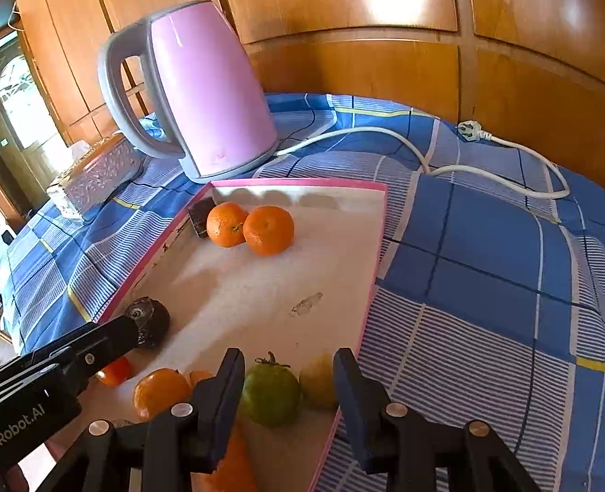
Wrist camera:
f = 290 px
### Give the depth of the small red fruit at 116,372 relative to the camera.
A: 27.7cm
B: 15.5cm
B: 15.5cm

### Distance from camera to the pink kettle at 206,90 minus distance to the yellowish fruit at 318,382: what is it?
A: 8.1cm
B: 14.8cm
B: 14.8cm

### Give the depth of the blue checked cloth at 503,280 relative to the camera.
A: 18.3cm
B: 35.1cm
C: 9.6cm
A: 18.3cm

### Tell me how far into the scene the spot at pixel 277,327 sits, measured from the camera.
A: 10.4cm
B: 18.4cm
B: 18.4cm

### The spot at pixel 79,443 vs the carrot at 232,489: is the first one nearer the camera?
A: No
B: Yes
B: Yes

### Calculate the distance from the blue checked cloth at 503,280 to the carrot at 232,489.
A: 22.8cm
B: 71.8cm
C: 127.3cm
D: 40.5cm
A: 22.8cm

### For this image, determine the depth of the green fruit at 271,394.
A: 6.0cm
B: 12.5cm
B: 12.5cm

